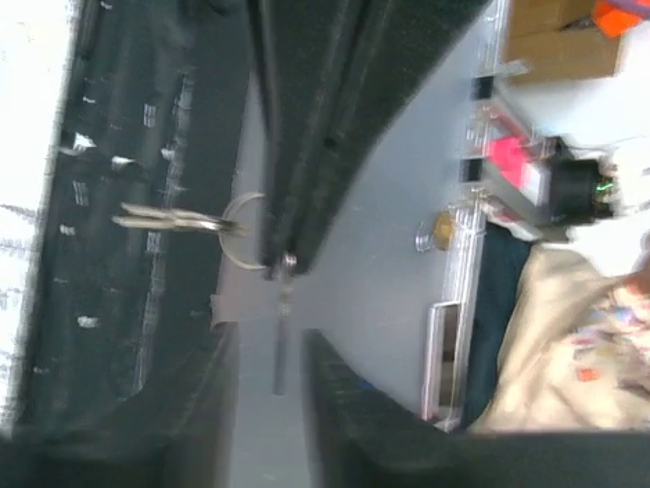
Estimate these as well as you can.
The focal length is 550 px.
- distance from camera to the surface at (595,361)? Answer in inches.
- 34.7 inches
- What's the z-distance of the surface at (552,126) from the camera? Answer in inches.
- 85.3 inches
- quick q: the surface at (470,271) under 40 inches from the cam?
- Yes
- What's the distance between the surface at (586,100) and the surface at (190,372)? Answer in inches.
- 91.2 inches
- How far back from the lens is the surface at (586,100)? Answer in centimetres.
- 212.3 centimetres
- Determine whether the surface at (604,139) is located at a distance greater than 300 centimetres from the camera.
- No
